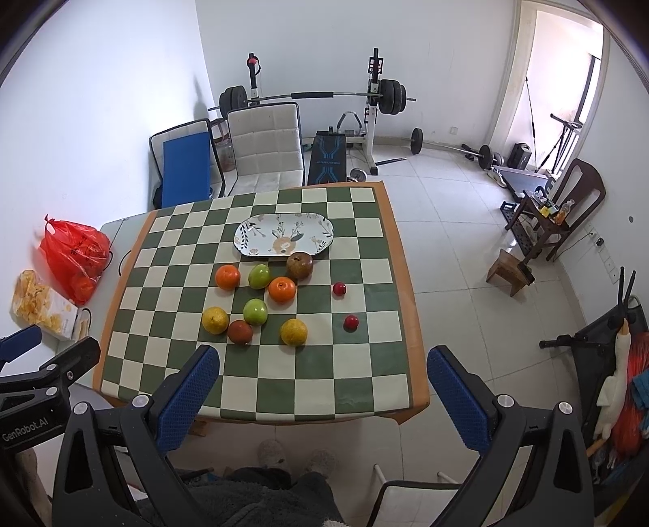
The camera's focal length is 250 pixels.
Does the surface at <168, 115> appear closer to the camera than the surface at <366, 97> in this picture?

Yes.

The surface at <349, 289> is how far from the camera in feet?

2.0

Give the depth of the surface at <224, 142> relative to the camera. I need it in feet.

6.6

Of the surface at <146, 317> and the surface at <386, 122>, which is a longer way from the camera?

surface at <386, 122>

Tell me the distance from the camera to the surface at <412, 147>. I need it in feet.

7.6

